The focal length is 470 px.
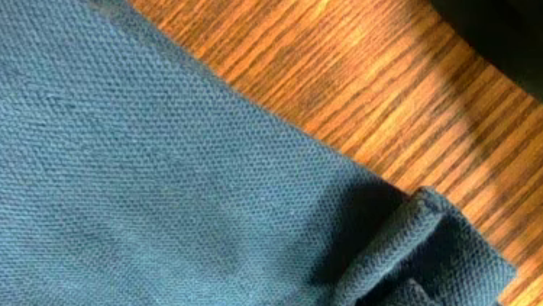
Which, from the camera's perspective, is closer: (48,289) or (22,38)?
(22,38)

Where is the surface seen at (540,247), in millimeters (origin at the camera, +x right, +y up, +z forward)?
(77, -27, 124)

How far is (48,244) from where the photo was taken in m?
0.115

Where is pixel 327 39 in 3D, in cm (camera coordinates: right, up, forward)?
(1.4, 2.7, 11.2)

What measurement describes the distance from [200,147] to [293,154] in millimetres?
21

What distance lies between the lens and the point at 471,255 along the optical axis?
10.4 cm

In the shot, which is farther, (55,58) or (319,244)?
(319,244)

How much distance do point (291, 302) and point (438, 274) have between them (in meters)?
0.040

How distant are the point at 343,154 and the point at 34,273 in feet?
0.257

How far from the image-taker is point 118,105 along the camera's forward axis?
0.103 m

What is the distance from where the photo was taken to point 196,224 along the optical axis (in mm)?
115

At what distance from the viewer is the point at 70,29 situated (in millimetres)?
97

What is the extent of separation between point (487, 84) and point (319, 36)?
44 mm

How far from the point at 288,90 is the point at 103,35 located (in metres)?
0.042

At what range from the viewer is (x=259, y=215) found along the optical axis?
0.115m

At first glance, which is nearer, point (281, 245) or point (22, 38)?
point (22, 38)

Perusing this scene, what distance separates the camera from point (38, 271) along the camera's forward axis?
117 mm

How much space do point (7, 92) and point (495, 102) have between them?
11.0 cm

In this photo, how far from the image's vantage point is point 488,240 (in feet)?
0.408

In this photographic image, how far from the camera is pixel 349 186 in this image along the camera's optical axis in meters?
0.116

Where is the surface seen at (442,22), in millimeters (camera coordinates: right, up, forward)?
(41, 32, 110)
